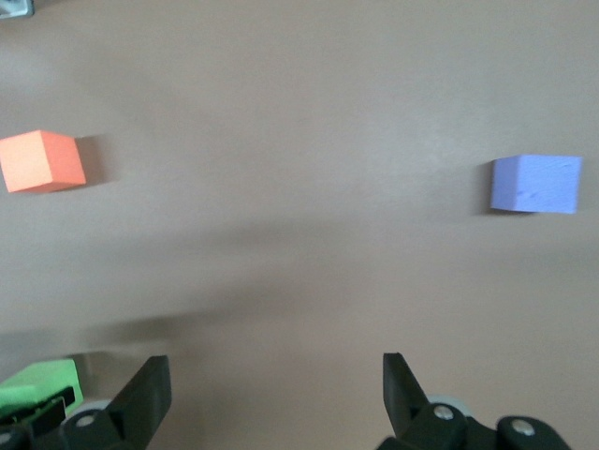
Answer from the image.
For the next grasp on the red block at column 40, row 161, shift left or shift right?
left

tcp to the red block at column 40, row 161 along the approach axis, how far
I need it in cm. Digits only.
26.9

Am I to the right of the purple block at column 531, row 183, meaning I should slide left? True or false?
false

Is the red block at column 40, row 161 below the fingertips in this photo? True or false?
false

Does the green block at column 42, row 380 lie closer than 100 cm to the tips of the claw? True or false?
true

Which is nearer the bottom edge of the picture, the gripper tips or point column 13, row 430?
point column 13, row 430

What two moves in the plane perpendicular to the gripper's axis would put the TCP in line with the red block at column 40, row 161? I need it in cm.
left: 29.0, then up: 10.5

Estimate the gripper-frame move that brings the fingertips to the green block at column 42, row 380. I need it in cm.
left: 30.7, then down: 16.1, then forward: 26.6

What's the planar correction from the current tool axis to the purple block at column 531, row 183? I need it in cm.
right: 25.2, then up: 8.0

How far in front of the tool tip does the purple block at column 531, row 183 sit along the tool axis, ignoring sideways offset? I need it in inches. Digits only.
8.6

